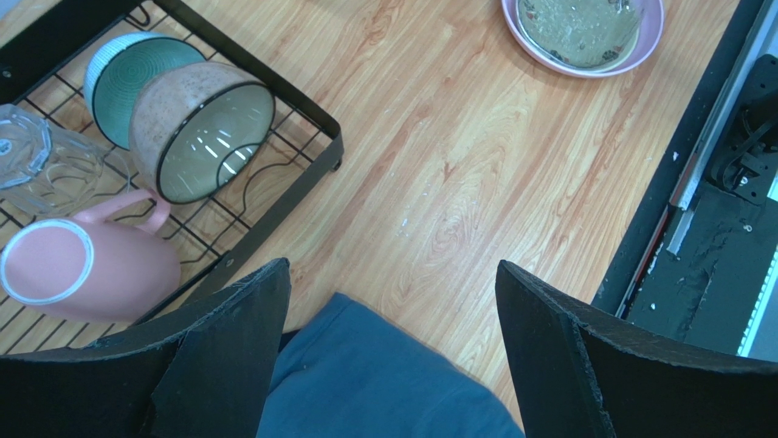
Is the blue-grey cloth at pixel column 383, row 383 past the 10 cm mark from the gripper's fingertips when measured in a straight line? yep
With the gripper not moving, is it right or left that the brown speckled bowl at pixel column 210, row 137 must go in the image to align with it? right
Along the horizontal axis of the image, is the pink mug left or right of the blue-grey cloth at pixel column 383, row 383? left
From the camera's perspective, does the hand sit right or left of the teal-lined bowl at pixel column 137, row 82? right
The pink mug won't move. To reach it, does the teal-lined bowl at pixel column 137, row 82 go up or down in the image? down
